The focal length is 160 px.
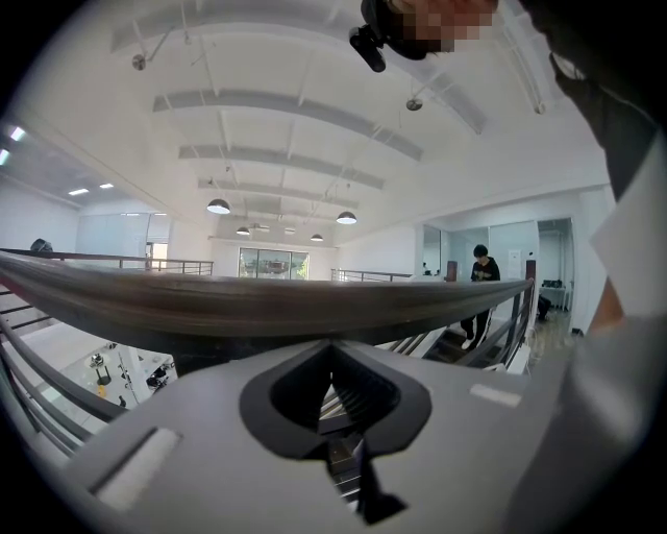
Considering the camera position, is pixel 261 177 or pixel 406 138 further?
pixel 261 177

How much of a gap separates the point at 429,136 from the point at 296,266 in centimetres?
524.5

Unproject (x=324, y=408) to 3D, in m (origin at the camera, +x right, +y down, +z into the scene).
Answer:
(-0.087, 1.510, 1.335)

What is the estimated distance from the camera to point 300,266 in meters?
5.75

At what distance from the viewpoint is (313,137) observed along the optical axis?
213.3cm

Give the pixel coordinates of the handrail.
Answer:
(261, 302)

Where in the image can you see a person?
(478, 275)

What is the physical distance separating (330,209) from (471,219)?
364.9 cm

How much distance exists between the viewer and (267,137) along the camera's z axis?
6.799 ft

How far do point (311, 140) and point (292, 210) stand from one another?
105.59 inches

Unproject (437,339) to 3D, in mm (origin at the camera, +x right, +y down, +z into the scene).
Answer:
(1474, 1036, 1871)

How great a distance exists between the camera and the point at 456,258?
3.35 m

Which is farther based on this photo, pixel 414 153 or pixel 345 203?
pixel 345 203

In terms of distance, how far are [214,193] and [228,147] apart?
5.970 ft

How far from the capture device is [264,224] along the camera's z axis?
16.883ft

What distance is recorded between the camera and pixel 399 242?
312.4cm

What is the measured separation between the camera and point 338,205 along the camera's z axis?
14.602ft

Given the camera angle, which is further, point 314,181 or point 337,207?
point 337,207

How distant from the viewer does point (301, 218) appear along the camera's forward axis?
5206 mm
